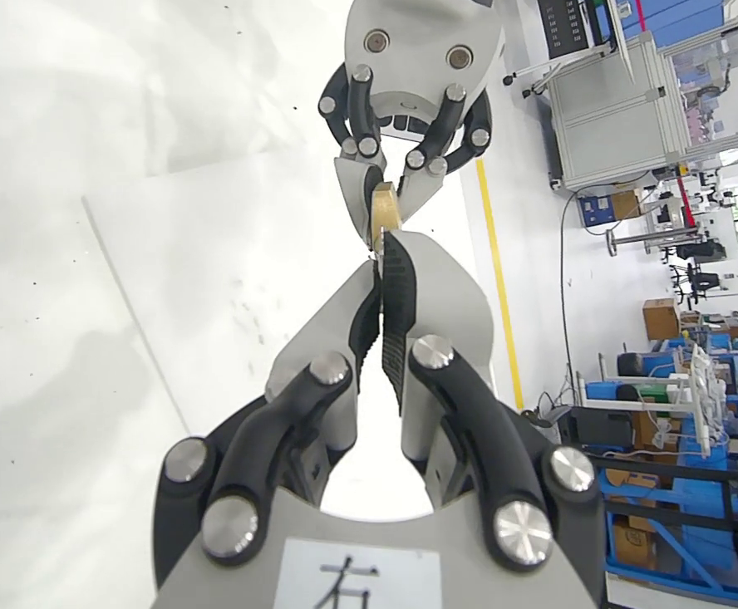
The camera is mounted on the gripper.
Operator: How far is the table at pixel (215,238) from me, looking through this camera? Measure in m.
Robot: 0.303 metres, roughly.
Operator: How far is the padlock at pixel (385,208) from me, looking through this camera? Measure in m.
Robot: 0.165 metres, roughly.
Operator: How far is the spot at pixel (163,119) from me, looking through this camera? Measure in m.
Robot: 0.278 metres, roughly.
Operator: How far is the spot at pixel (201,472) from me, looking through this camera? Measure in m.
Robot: 0.074 metres, roughly.
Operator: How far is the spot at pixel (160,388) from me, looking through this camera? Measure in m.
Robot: 0.271 metres, roughly.
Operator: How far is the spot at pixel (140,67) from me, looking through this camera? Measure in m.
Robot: 0.267 metres, roughly.
